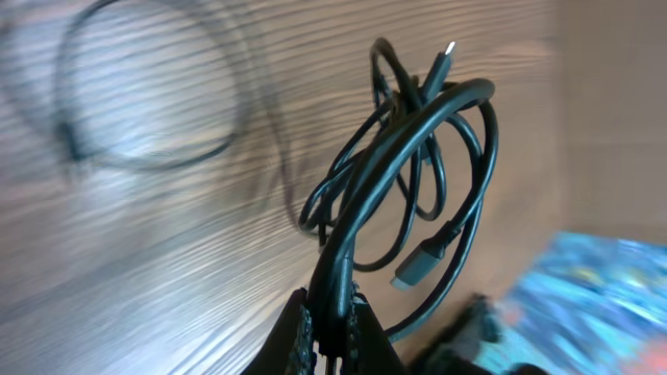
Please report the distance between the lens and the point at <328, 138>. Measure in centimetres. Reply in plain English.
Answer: Seen from the camera, the point at <328, 138> lies at a depth of 35.3 centimetres.
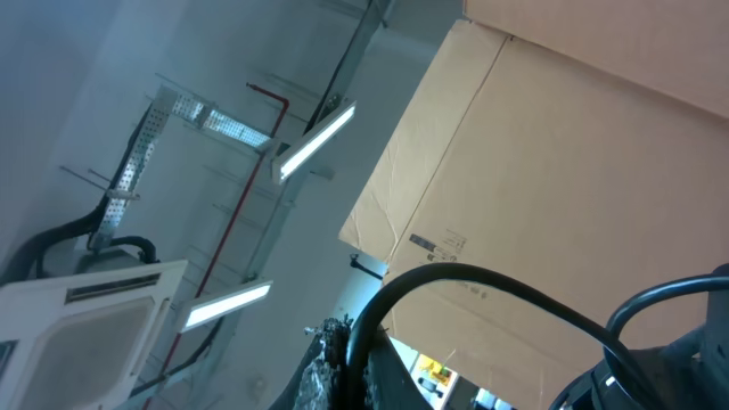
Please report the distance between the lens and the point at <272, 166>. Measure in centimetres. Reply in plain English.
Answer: Seen from the camera, the point at <272, 166> lies at a depth of 340.1 centimetres.
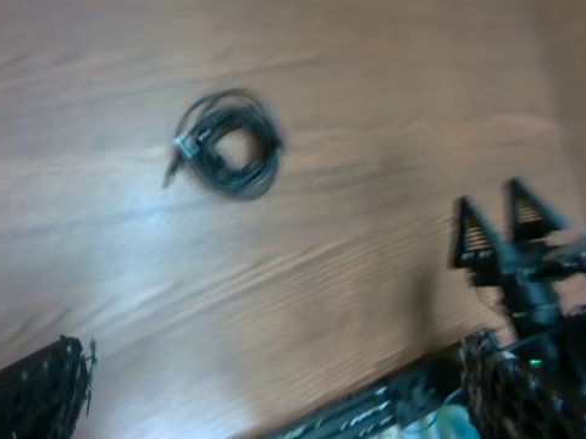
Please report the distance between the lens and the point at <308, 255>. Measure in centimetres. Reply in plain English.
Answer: Seen from the camera, the point at <308, 255> lies at a depth of 54.7 centimetres.
